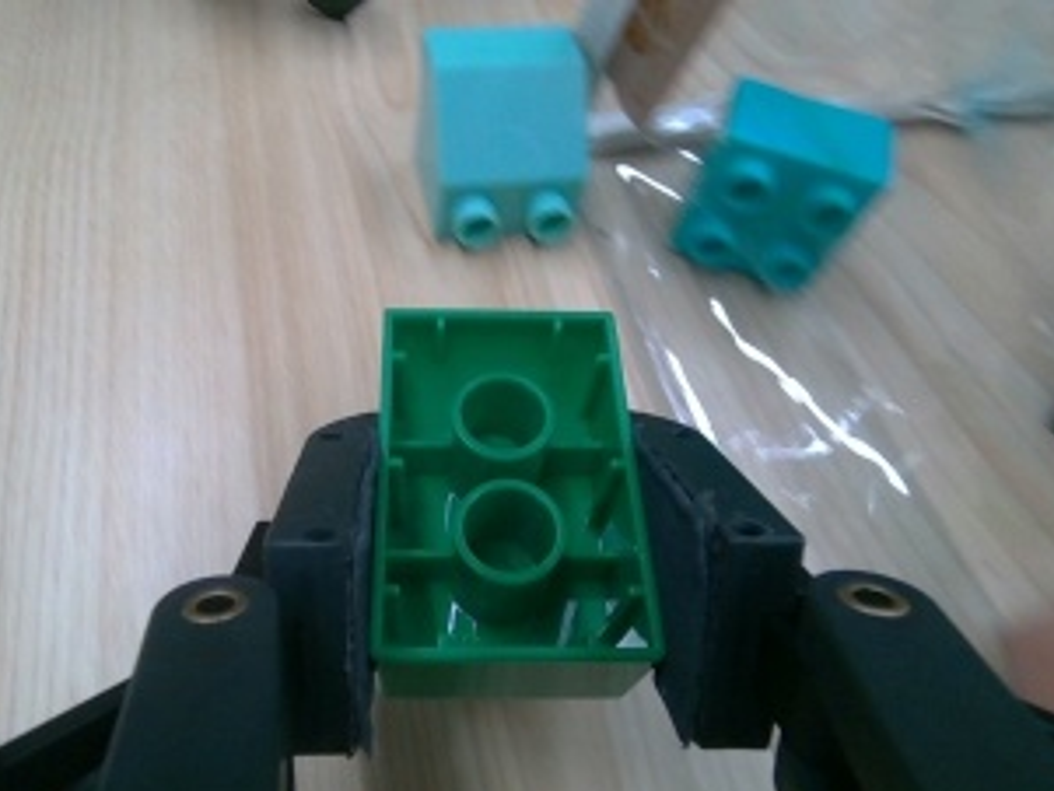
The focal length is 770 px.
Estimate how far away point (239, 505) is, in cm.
13.0
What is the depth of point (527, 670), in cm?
8.0
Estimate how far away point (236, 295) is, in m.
0.15
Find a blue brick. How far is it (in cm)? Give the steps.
Pixel: (796, 176)
Edges: (707, 155), (855, 220)
Size in pixels = √((855 - 707)² + (220 - 155)²) = 162 px
Actual size ≈ 3.0 cm
Distance = focal length × actual size / size in pixels = 770 × 3.0 / 162 = 14.3 cm
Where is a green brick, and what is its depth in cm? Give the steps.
Pixel: (516, 603)
Edges: (516, 313), (516, 694)
Size in pixels = 694 - 313 = 381 px
Actual size ≈ 4.6 cm
Distance = focal length × actual size / size in pixels = 770 × 4.6 / 381 = 9.3 cm
